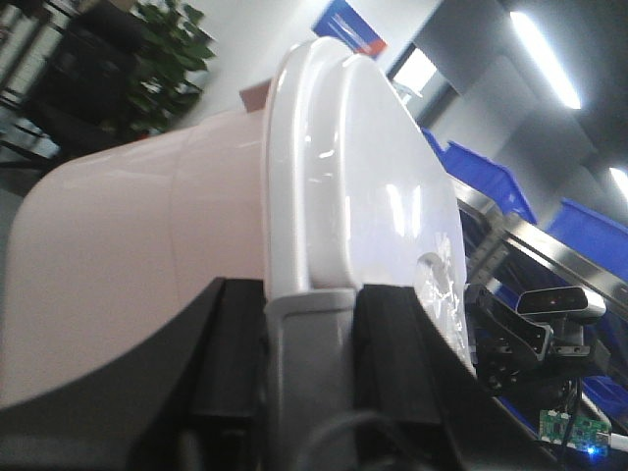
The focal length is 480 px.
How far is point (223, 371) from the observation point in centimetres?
8.5

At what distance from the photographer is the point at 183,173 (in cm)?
16.2

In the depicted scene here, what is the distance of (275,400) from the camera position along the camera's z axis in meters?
0.094

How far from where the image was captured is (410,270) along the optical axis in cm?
15.9

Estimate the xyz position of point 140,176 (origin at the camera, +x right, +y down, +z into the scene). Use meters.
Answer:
(-0.058, -0.014, 0.174)

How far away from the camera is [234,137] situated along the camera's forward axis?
157 mm

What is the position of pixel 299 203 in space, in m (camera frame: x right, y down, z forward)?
(-0.001, -0.003, 0.113)

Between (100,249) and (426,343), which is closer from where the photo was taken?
(426,343)

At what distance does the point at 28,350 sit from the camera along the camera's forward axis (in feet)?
0.613

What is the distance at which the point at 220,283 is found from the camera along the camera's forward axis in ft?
0.355

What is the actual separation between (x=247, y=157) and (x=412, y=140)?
0.232 feet

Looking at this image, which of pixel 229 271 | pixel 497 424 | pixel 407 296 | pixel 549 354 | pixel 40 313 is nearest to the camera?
pixel 497 424

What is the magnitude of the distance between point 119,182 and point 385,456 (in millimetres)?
137

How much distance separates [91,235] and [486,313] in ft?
0.996

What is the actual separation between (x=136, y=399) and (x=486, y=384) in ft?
1.289

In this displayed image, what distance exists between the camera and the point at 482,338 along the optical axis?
15.68 inches

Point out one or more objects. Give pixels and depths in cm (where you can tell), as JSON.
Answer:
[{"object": "shiny steel rack rail", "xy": [525, 235]}, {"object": "glossy white lid", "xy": [353, 177], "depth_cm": 12.5}, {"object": "grey handle", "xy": [309, 384], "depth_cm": 9.5}, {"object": "white bin", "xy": [138, 246], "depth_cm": 16.4}]

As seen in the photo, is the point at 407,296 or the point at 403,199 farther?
the point at 403,199
